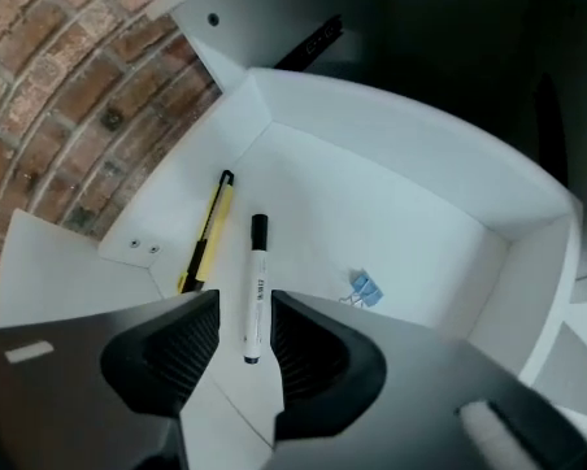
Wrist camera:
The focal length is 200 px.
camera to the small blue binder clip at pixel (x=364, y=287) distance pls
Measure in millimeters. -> 185
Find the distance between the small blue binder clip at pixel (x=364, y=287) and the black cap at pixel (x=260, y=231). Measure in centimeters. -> 11.5
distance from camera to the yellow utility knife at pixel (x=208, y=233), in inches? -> 8.3
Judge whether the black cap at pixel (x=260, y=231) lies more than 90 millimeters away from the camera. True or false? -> True
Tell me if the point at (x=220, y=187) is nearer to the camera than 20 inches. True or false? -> True
